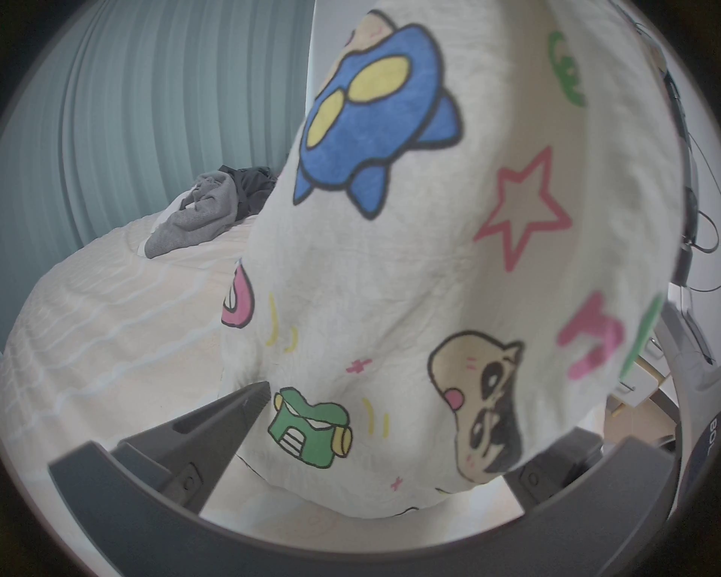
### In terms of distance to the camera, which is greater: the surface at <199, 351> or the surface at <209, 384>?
the surface at <199, 351>

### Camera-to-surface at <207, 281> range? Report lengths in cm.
approx. 20.5 cm

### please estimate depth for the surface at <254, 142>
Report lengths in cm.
approx. 108.4 cm

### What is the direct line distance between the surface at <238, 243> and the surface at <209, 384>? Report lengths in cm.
approx. 26.3 cm

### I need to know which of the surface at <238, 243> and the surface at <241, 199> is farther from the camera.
the surface at <241, 199>

